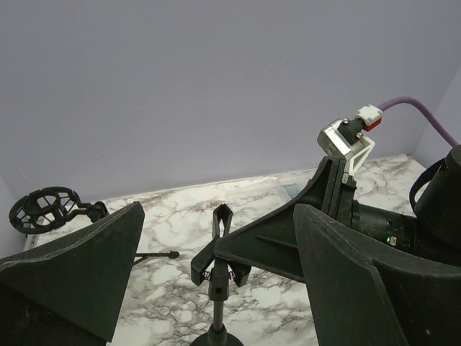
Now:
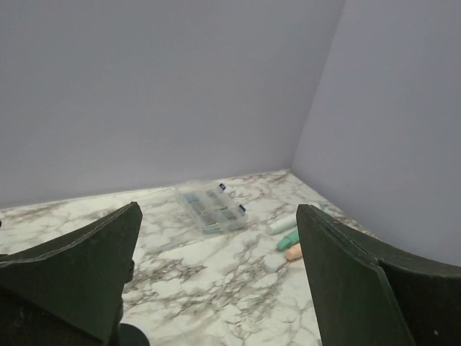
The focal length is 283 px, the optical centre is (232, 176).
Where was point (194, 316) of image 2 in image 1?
[294, 334]
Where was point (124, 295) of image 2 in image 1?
[226, 299]
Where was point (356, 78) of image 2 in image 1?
out of view
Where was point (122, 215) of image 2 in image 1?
on the gripper
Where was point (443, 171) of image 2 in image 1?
out of view
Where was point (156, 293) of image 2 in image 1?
[256, 301]
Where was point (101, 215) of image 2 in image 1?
[204, 207]
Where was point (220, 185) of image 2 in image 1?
hidden
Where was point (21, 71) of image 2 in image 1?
[132, 73]
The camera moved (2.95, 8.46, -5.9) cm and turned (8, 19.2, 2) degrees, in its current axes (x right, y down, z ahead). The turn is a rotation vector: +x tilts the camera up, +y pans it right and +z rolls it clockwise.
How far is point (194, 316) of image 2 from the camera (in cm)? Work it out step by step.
Match in image 1: (294, 334)
Lens distortion: small
Corrected for the turn = (294, 334) rotated by (-8, -19.2, -2) degrees = (206, 386)
Disparity in y = 386 - 316 = 70 px
Pixels from centre = 386 - 176 = 210 px
Depth = (focal length * move down - pixels from centre * move ahead) / disparity = (283 * 8.46 - 210 * (-5.9)) / 70 = (2394.18 - (-1239)) / 70 = 3633.18 / 70 = 51.9 cm
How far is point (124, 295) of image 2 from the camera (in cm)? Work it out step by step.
Match in image 1: (226, 299)
Lens distortion: small
Corrected for the turn = (226, 299) rotated by (-8, -19.2, -2) degrees = (128, 362)
Disparity in y = 362 - 295 = 67 px
Pixels from centre = 362 - 176 = 186 px
Depth = (focal length * move down - pixels from centre * move ahead) / disparity = (283 * 8.46 - 186 * (-5.9)) / 67 = (2394.18 - (-1097.4)) / 67 = 3491.58 / 67 = 52.1 cm
